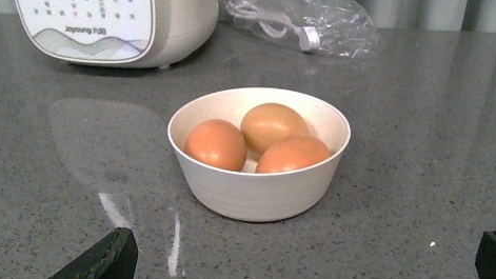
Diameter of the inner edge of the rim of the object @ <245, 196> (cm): 11.2
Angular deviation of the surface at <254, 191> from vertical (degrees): 16
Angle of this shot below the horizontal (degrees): 29
